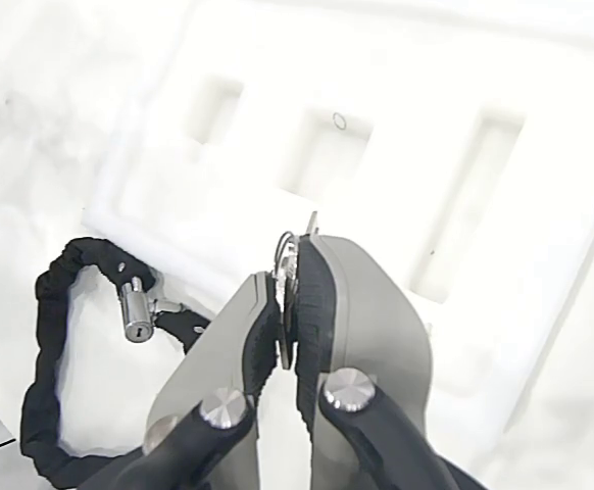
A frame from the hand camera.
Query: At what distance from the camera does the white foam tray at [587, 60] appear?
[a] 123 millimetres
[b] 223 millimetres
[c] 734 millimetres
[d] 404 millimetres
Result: b
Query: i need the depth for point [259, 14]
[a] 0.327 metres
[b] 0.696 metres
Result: a
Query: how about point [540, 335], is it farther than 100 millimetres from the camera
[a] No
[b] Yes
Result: b
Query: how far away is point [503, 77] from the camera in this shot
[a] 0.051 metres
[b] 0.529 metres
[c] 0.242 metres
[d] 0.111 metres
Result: c
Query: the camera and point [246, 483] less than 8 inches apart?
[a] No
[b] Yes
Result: b
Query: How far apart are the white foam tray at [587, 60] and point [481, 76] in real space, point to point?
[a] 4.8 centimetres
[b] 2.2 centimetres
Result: a
